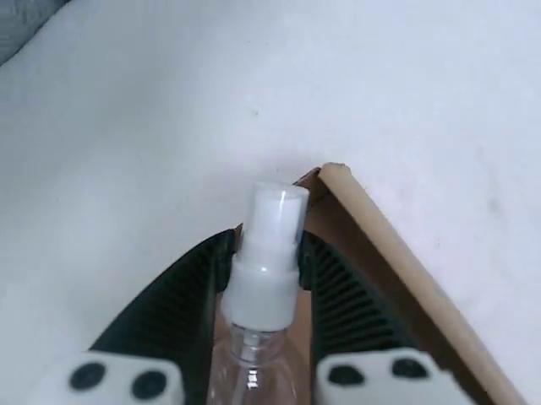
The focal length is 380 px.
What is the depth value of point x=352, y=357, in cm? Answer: 7.9
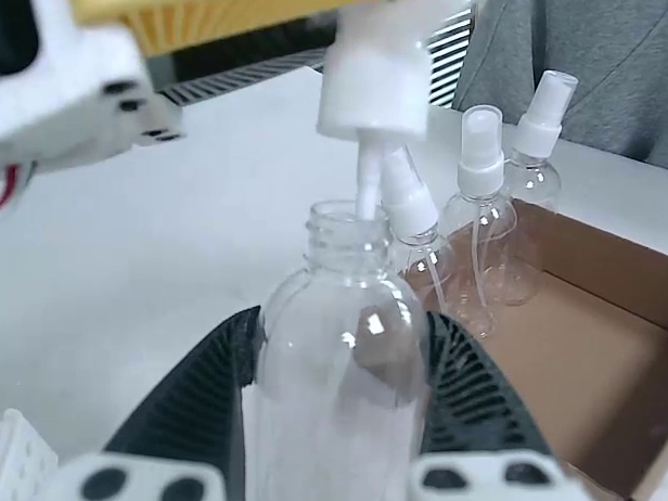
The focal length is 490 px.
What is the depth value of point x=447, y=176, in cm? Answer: 48.4
